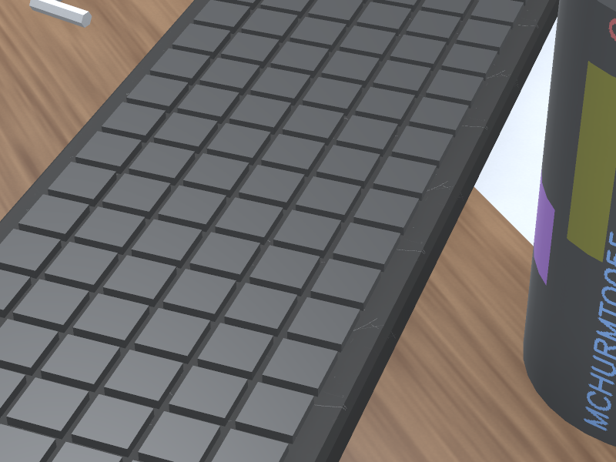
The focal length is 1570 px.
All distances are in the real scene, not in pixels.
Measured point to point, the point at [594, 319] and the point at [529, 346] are 0.039 m apart.
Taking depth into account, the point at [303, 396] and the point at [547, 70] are 0.216 m apart.
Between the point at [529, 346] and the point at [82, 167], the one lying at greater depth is the point at [82, 167].
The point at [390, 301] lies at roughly 0.453 m from the camera.
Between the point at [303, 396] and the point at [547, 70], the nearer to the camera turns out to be the point at [303, 396].
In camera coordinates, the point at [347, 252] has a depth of 0.467 m.
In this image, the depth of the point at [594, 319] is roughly 0.399 m.
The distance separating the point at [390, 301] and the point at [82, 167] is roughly 0.115 m.
